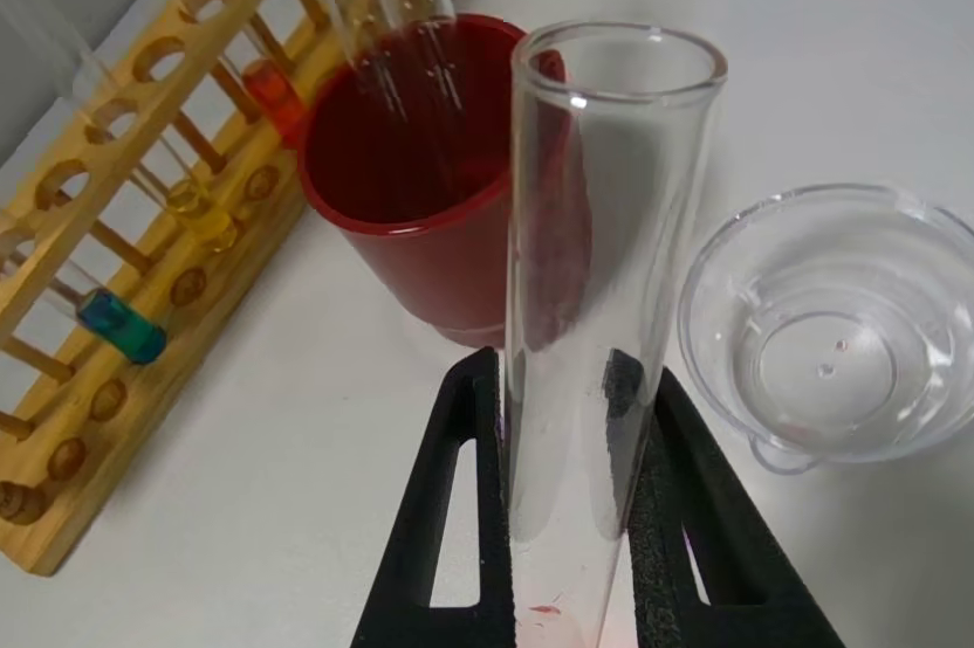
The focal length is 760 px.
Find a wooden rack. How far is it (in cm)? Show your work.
Pixel: (32, 491)
Edge pixels: (9, 204), (205, 354)
Size in pixels = √((205 − 9)² + (354 − 204)²) = 247 px
Physical size ≈ 9.1 cm
Distance from the camera = focal length × physical size / size in pixels = 760 × 9.1 / 247 = 28.0 cm
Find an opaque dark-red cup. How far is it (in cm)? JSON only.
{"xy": [406, 185], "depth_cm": 26.1}
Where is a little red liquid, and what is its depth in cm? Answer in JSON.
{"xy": [266, 82], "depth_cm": 31.9}
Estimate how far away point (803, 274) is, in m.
0.26
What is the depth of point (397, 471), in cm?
28.3
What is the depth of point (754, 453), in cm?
24.7
